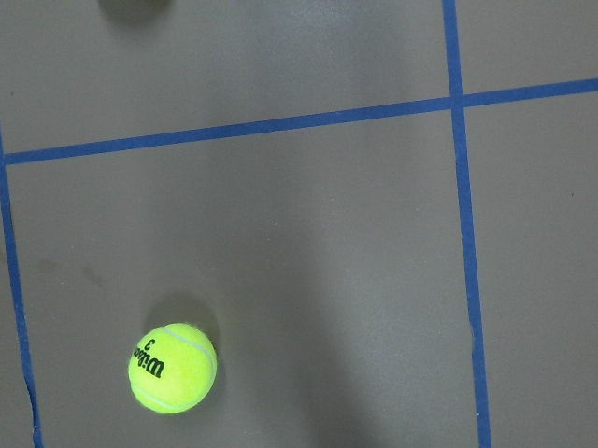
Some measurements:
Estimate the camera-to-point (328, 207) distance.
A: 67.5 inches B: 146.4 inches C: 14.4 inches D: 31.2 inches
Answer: C: 14.4 inches
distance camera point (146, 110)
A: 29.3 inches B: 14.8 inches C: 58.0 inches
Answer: B: 14.8 inches
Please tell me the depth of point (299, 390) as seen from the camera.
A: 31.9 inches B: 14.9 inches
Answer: B: 14.9 inches
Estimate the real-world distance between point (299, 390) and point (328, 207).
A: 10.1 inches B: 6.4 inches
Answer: B: 6.4 inches
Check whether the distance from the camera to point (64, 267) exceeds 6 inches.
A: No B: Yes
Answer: B: Yes
